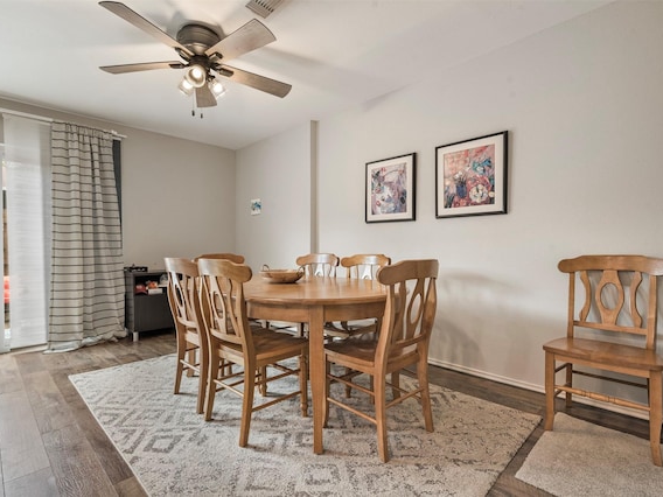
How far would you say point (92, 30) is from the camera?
2286mm

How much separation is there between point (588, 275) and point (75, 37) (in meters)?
3.77

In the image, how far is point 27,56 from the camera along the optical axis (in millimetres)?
2589

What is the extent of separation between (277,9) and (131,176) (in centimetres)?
299

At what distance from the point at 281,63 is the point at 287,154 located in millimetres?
1618

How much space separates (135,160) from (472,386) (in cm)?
433

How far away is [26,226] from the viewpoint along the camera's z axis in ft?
11.2

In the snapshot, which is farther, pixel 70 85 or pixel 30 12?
pixel 70 85

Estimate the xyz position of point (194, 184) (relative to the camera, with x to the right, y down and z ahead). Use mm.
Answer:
(-1897, -879, 4729)

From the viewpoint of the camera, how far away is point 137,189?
418cm

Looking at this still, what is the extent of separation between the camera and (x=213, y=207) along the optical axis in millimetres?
4941

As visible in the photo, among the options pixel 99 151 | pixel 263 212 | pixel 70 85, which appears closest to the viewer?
pixel 70 85

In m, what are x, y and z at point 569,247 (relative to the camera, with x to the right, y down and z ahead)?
(1.55, 0.00, 2.26)

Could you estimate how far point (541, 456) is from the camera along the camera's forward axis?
165 cm

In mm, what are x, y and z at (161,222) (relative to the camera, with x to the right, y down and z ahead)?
(-2193, -339, 4410)

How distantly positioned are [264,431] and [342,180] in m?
2.61

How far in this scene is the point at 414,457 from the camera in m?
1.62

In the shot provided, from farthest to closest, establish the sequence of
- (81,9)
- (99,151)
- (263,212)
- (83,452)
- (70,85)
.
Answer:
(263,212)
(99,151)
(70,85)
(81,9)
(83,452)

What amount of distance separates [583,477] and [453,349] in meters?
1.37

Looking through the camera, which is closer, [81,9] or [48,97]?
[81,9]

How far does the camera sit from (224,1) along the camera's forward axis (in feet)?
6.66

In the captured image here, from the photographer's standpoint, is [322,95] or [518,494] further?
[322,95]

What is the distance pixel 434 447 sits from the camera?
1710 mm
